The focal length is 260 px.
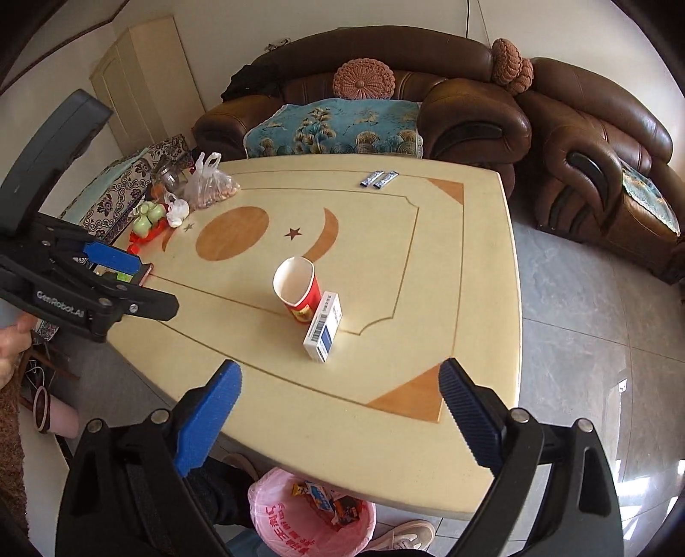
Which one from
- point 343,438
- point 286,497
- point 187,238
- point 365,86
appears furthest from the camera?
point 365,86

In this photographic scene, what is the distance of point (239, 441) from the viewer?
0.318 m

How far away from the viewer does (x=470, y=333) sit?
361mm

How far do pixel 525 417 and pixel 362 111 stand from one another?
1.395 meters

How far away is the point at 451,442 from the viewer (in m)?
0.277

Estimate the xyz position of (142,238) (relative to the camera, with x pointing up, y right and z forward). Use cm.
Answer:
(16.4, -62.9, 66.0)

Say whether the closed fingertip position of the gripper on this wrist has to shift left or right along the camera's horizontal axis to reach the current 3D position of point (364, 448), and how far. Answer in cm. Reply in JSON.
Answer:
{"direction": "right", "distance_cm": 3.2}

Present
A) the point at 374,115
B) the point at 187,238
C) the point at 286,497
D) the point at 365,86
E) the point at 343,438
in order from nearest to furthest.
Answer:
the point at 343,438 → the point at 286,497 → the point at 187,238 → the point at 374,115 → the point at 365,86

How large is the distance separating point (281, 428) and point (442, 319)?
0.943 feet

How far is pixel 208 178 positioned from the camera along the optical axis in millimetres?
672

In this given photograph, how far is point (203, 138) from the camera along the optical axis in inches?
53.95

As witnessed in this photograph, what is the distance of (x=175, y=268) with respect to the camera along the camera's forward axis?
56.5 cm

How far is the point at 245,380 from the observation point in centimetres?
37.4

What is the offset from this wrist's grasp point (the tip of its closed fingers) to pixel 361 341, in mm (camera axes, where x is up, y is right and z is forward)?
(-41, 31, 256)

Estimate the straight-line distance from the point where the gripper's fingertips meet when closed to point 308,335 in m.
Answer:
0.211

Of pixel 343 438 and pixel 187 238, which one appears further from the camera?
pixel 187 238

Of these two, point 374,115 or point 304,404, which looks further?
point 374,115

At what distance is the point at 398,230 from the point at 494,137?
760 mm

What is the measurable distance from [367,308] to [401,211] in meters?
0.255

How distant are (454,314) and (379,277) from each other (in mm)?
144

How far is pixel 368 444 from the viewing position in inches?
11.66

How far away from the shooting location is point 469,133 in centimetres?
83.4

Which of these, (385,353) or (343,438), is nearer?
(343,438)

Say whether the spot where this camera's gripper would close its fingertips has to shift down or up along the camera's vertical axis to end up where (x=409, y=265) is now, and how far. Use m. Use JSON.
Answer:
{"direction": "up", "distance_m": 0.080}

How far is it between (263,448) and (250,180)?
0.748 metres

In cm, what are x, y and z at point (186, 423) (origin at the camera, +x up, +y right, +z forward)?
(-4.3, -4.9, 6.7)

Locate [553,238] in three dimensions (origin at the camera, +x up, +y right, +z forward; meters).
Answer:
(0.261, 1.104, 1.002)
